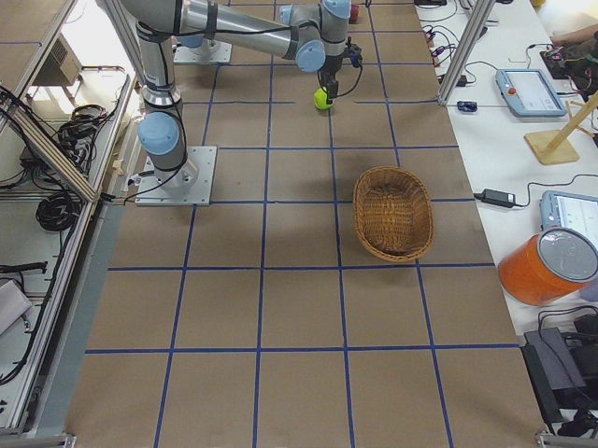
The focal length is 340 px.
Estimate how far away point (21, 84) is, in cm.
147.0
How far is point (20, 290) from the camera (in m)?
1.677
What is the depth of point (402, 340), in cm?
95.5
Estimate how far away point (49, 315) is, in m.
1.655
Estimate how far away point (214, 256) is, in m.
1.087
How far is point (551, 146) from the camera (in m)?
1.364
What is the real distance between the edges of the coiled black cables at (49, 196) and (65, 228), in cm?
24.0
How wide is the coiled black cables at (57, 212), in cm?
20.3
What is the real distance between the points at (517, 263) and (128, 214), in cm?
123.4
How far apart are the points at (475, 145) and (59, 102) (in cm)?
259.3
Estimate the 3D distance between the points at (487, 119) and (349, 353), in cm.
116.2
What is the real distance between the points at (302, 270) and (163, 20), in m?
0.730
